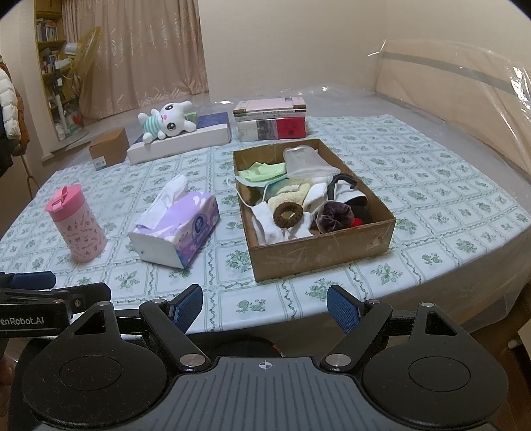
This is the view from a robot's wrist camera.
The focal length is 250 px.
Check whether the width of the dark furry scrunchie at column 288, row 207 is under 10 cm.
Yes
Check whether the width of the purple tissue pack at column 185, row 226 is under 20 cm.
Yes
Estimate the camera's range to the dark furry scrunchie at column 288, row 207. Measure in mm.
386 mm
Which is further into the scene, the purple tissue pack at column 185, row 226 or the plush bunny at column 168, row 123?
The plush bunny
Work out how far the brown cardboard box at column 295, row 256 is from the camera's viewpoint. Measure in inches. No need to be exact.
13 in
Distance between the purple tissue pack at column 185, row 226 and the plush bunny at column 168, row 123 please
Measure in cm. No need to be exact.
52 cm
